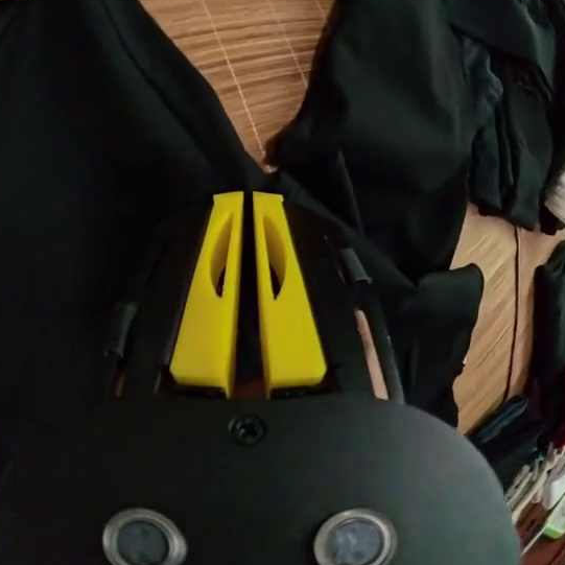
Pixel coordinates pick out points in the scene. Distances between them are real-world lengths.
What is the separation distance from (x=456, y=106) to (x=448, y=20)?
13.1 cm

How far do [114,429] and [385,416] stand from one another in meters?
0.053

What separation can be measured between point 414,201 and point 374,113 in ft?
0.298

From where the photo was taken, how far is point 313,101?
0.196 meters

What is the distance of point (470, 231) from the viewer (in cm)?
34.8

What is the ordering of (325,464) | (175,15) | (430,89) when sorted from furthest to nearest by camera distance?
(430,89) > (175,15) > (325,464)

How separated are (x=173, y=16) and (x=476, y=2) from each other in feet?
1.248

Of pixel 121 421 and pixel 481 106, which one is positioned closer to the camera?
pixel 121 421

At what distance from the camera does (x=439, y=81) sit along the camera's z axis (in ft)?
0.666

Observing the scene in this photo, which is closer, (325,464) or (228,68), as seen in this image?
(325,464)

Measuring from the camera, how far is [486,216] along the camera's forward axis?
365mm

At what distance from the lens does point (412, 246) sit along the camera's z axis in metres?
0.267

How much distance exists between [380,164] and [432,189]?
0.072 m

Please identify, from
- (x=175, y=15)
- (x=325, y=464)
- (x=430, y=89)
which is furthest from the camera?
(x=430, y=89)

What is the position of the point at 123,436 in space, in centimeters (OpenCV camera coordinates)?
(-2.9, 3.2, 4.9)

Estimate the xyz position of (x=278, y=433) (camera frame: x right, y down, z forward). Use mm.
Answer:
(0, 29, 53)

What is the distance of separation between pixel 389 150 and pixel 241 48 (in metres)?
0.147

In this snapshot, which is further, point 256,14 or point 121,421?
point 256,14

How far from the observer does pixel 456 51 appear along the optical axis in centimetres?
22.5

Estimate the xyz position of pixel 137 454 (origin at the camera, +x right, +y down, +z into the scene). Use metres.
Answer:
(-0.026, 0.034, 0.047)

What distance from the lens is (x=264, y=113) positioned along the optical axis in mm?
194

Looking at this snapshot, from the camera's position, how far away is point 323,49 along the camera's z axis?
19.9 cm

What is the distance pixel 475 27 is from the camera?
0.222 meters
